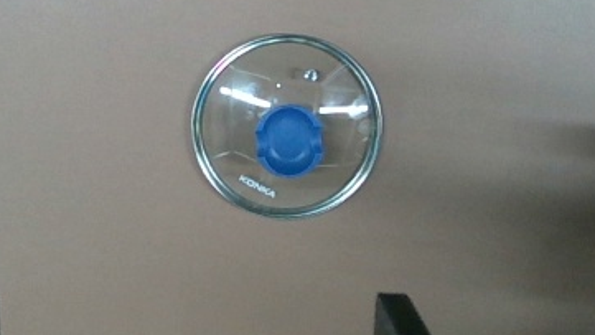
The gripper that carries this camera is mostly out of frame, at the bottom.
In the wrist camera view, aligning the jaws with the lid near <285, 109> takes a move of 58 mm to the right and 11 mm up.
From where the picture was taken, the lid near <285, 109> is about 537 mm away.
